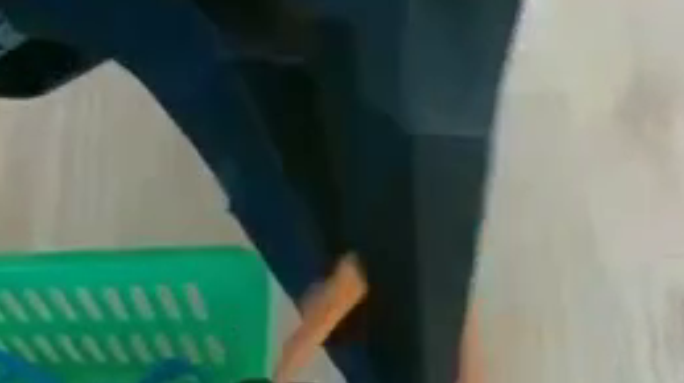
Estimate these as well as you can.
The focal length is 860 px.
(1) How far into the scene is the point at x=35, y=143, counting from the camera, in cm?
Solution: around 28.3 cm
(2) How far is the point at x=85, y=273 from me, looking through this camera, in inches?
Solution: around 7.9 in
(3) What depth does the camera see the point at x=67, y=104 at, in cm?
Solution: around 29.0 cm
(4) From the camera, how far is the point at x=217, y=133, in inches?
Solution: around 4.8 in
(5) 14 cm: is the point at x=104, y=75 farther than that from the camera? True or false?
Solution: true
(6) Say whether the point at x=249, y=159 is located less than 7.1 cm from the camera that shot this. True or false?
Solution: false
